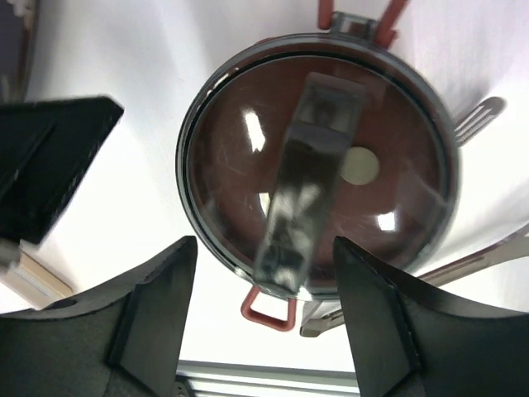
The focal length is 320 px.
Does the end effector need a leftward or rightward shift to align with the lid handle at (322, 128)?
Confirmed: right.
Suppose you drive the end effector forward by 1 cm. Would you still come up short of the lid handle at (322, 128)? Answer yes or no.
yes
